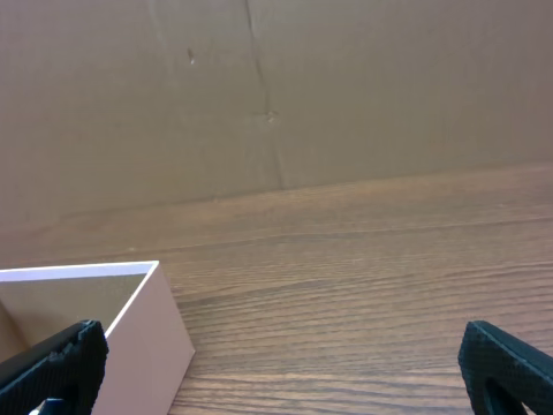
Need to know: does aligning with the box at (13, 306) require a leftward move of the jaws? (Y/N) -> Y.
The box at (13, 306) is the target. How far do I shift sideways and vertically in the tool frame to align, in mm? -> left by 251, down by 160
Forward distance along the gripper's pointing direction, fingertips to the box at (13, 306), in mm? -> 205
